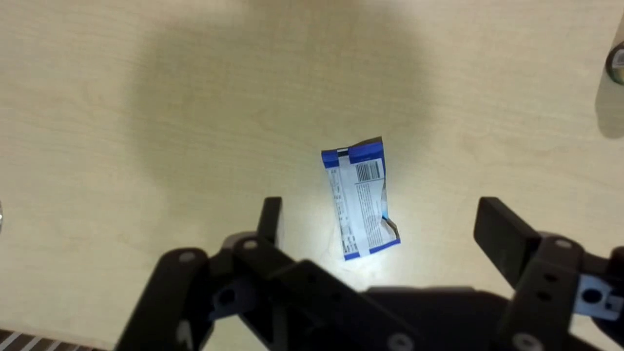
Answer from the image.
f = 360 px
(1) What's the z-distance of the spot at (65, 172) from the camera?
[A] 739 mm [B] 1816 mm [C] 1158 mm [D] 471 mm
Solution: D
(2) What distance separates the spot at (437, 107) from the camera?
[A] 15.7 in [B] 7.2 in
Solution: A
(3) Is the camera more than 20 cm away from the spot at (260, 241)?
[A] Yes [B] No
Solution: B
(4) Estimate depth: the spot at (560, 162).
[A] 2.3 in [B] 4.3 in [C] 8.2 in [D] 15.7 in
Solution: D
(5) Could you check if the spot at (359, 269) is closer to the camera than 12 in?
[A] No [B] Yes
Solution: A
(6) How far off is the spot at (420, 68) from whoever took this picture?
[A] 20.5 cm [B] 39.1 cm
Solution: B
